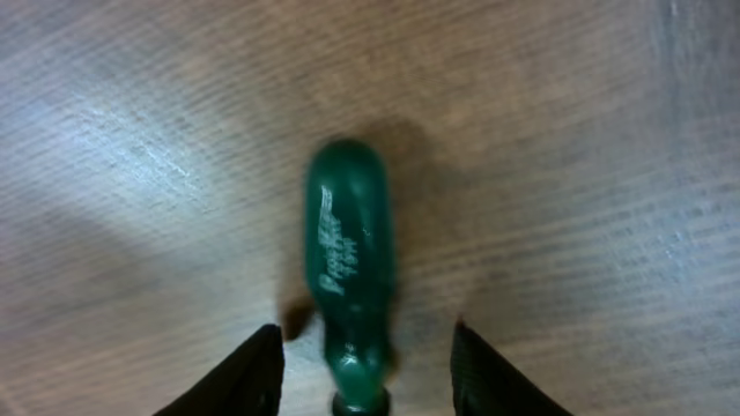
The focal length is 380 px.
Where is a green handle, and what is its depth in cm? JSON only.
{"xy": [350, 265], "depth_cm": 7.5}
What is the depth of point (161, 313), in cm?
10.4
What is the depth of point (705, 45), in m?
0.072
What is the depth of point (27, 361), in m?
0.114
